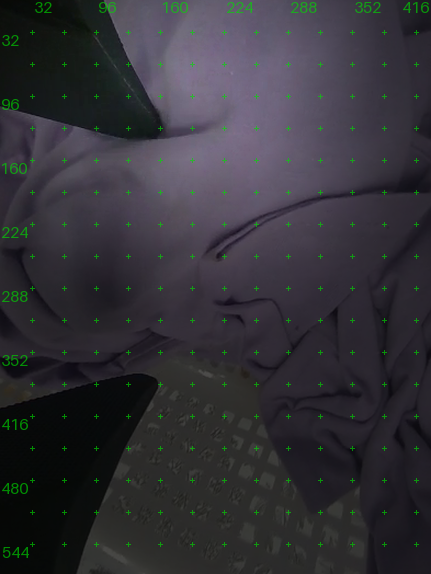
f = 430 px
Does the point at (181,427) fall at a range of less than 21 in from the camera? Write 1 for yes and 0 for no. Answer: 1
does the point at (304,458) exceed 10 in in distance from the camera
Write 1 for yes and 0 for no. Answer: 0
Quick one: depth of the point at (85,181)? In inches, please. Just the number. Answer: 5.4
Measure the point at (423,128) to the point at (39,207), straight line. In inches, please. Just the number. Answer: 4.9
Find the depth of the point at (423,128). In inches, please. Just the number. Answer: 5.0
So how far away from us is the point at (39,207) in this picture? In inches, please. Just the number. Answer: 5.5
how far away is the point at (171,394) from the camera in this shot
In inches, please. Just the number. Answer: 10.2
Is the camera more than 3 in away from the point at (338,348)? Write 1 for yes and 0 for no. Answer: 1
